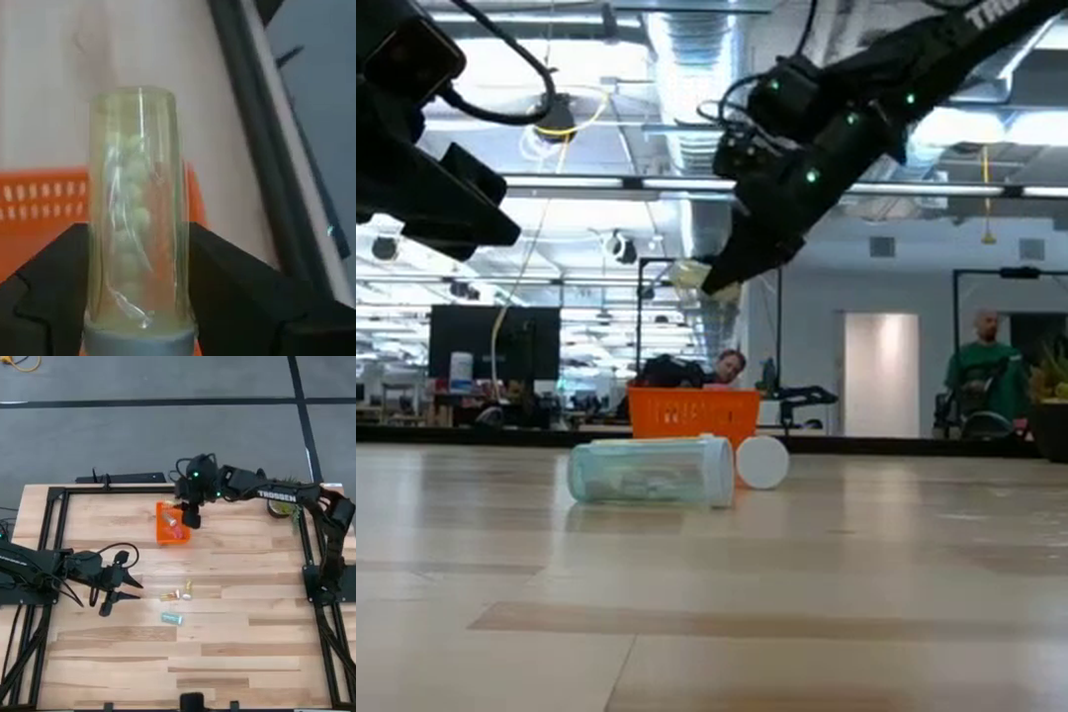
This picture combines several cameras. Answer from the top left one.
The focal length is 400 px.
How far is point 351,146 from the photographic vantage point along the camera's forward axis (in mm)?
1572

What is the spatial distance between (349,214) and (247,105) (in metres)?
1.24

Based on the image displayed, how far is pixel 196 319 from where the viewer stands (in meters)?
0.10

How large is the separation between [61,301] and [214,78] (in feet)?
0.98

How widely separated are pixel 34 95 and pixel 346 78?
1.64m

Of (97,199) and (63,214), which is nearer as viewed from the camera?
(97,199)

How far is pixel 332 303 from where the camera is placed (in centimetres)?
7.0

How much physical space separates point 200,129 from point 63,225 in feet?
0.43

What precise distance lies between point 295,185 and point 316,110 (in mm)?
1389

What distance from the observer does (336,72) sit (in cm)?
170.8

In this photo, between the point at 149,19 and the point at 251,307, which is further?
the point at 149,19

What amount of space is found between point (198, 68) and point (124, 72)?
6.3 cm

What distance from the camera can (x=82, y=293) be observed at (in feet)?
0.28

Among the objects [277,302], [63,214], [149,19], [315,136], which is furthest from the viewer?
[315,136]

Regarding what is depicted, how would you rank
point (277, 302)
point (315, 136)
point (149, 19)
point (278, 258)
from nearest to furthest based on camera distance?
point (277, 302)
point (278, 258)
point (149, 19)
point (315, 136)

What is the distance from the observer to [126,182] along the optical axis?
0.347ft

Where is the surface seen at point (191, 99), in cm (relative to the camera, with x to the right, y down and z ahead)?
(0.9, -6.2, 32.6)

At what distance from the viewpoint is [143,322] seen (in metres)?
0.09

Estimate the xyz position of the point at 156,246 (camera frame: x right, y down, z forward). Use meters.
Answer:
(-0.006, 0.017, 0.100)

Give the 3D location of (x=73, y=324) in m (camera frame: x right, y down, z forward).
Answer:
(-0.021, 0.029, 0.078)

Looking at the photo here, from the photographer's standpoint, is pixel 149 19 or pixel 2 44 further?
pixel 149 19

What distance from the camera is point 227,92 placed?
34.0 cm

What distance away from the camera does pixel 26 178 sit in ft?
0.67
